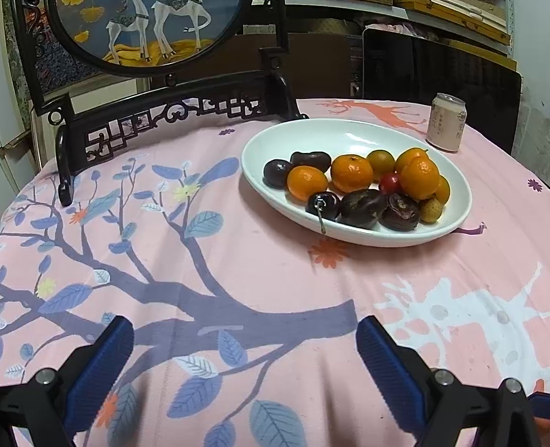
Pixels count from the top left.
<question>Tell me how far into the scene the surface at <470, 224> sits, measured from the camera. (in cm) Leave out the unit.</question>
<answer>26.1</answer>
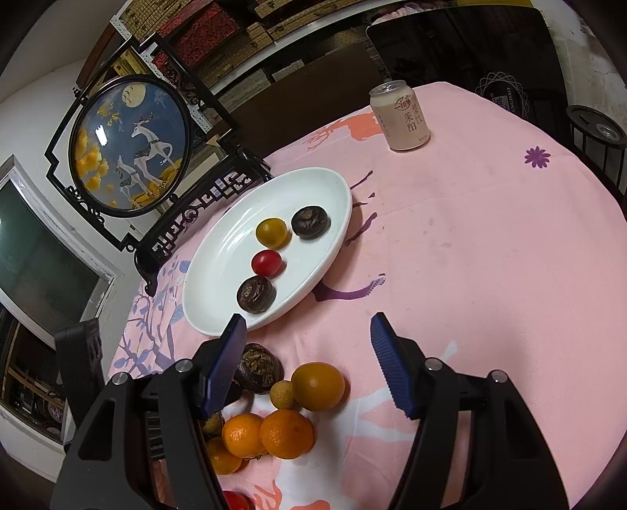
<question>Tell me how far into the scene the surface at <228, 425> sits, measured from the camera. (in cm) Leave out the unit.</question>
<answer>14.3</answer>
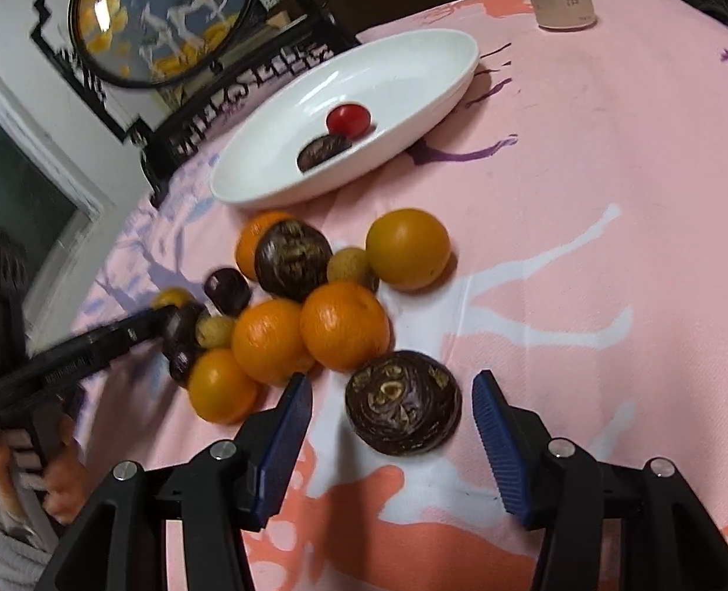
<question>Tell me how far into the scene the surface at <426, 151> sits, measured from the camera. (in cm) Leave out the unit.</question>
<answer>21.9</answer>
